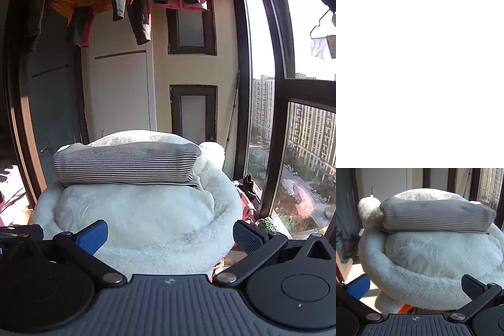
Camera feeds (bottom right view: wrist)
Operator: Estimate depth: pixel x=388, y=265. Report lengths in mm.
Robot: 290
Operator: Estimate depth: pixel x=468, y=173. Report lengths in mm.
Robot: 1545
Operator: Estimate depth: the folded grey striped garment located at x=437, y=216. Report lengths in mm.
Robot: 326
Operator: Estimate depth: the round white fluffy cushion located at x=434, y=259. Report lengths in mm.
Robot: 270
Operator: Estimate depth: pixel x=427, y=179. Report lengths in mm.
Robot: 1609
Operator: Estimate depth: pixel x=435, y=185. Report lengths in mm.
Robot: 1671
